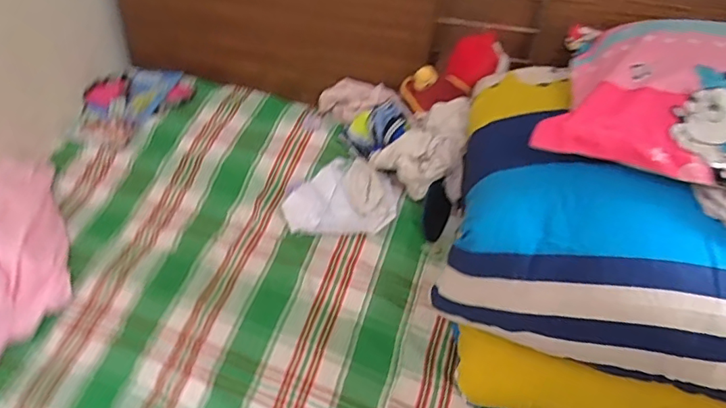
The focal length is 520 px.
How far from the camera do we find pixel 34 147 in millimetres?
1117

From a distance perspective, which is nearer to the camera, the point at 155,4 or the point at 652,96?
the point at 652,96

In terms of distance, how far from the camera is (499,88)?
0.938 meters

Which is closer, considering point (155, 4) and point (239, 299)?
point (239, 299)

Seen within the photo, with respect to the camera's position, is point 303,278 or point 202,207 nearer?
point 303,278

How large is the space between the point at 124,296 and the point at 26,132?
46.9 centimetres

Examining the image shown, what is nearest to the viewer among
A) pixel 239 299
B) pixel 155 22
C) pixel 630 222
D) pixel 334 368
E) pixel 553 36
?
pixel 630 222

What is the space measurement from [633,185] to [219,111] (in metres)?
0.895

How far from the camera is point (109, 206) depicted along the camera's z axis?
3.478 ft

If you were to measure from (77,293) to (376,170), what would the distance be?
0.609 metres

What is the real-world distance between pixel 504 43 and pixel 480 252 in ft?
1.864

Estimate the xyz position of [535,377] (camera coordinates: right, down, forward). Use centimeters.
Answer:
(23.8, 24.0, 72.5)

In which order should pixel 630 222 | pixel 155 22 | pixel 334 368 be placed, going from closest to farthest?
pixel 630 222, pixel 334 368, pixel 155 22

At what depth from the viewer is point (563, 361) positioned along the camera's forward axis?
27.88 inches

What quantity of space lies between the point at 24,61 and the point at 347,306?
0.802 m

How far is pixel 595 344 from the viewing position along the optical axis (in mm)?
667

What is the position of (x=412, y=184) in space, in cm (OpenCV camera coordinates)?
(9.1, -3.6, 96.8)

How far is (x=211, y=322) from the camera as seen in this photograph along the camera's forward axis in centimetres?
89.6

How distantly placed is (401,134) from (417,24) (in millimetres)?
234

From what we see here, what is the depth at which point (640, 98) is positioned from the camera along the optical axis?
2.258ft

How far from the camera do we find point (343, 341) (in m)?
0.859

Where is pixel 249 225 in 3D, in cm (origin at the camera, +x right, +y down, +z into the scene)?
(-22.6, 4.2, 101.8)

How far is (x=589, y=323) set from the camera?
25.92 inches
